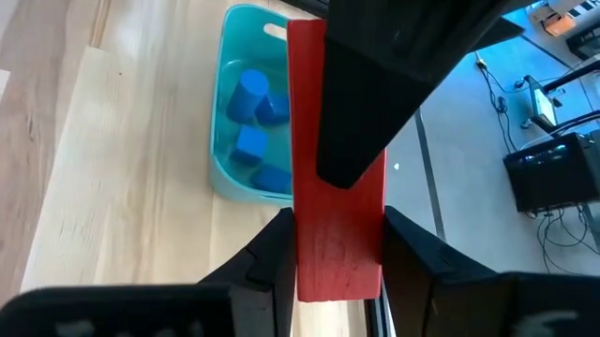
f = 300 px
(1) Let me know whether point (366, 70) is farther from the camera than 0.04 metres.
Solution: Yes.
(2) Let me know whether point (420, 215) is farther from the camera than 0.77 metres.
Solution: Yes.
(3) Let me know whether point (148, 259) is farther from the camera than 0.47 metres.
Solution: No.
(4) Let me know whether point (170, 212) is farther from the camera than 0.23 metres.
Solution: Yes.
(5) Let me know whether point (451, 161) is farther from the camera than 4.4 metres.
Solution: No.
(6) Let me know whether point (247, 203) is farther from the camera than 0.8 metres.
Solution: No.
